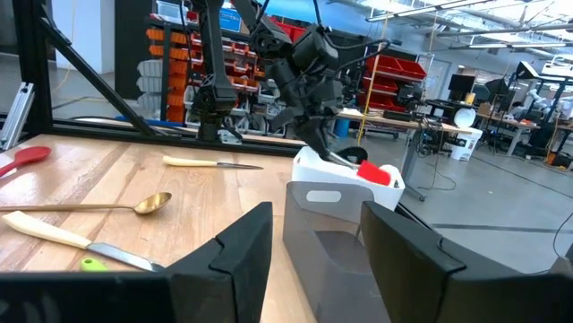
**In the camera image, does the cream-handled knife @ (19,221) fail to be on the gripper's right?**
Yes.

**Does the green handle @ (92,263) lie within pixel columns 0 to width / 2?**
Yes.

